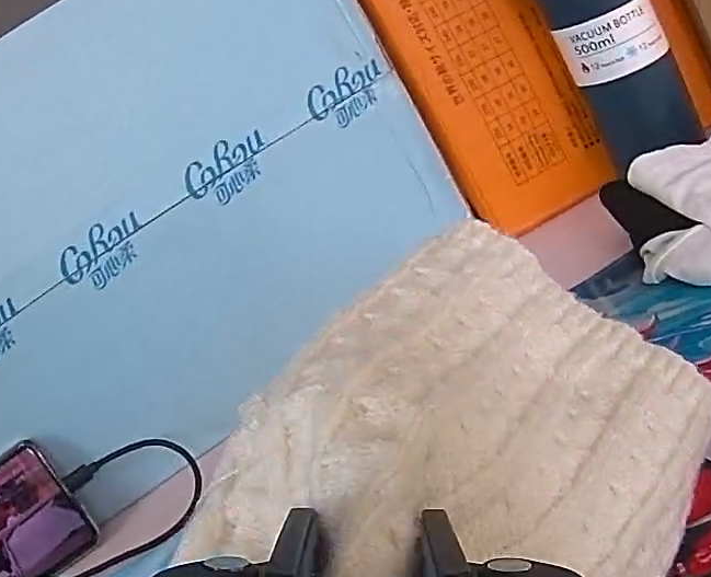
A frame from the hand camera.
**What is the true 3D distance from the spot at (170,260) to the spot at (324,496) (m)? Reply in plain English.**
It comes to 0.358m.

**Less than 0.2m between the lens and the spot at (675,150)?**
no

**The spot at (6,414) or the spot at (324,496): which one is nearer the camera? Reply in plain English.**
I'd say the spot at (324,496).

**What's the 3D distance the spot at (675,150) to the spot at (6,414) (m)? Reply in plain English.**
About 0.413m, straight-line.

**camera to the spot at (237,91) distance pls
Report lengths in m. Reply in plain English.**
It's about 0.475m away.

